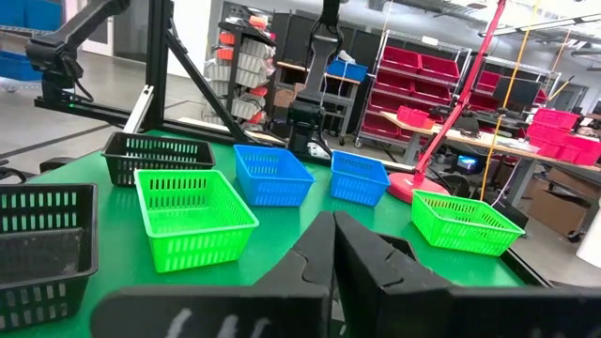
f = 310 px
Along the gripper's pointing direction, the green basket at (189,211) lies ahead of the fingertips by 28.1cm.
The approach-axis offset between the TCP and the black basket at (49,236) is 17.6cm.
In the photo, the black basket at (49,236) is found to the left of the gripper.
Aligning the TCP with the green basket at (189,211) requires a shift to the left.
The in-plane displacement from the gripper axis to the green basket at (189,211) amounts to 16.8cm to the left and 14.7cm down.
